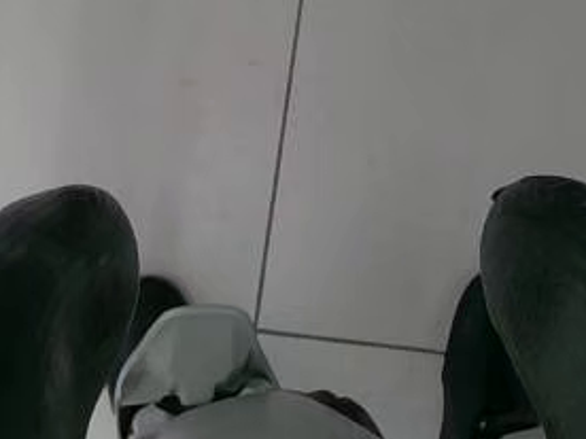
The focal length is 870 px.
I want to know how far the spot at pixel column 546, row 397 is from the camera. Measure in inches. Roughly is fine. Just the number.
4

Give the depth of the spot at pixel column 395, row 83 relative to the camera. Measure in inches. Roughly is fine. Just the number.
26

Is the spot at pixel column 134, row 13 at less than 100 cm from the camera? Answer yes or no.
yes

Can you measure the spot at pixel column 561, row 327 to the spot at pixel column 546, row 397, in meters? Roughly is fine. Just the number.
0.01

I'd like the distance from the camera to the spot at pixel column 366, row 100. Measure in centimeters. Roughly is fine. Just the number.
66

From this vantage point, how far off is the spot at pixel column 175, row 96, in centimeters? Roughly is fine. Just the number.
62

